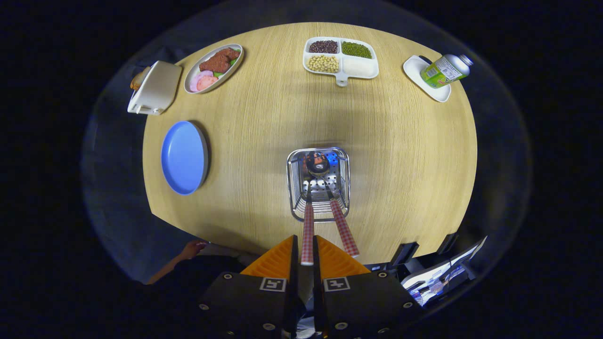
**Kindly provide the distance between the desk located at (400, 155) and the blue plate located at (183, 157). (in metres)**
approximately 0.513 metres

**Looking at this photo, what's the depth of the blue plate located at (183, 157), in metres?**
approximately 0.315 metres

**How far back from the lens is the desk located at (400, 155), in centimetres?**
approximately 26.1 centimetres

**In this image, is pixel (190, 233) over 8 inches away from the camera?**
yes

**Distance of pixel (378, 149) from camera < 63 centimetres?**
yes

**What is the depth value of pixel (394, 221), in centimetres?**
approximately 28.8 centimetres

